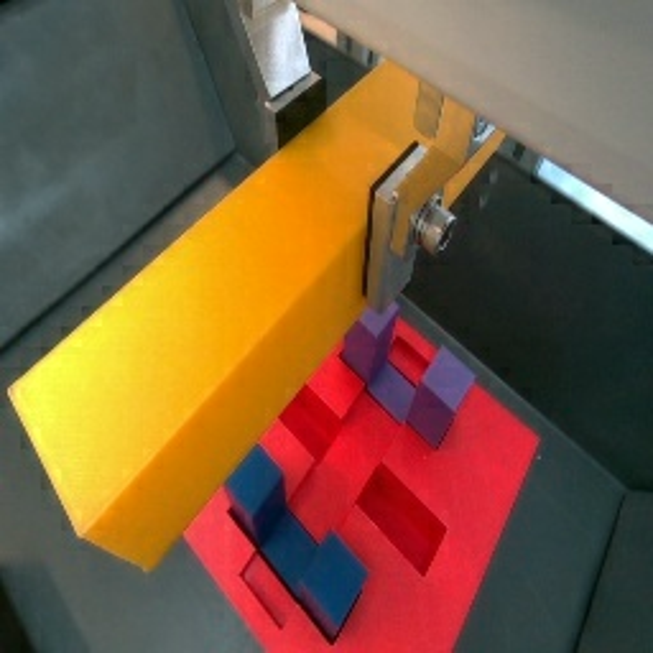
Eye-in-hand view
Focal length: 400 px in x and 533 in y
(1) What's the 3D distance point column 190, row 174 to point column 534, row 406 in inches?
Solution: 18.0 inches.
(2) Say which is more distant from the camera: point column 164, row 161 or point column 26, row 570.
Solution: Point column 164, row 161.
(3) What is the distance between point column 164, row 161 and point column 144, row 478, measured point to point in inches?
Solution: 18.9 inches.
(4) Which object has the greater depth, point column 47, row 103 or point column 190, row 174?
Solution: Point column 190, row 174.
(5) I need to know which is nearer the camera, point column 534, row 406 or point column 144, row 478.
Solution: Point column 144, row 478.
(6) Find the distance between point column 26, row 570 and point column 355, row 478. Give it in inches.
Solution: 11.0 inches.
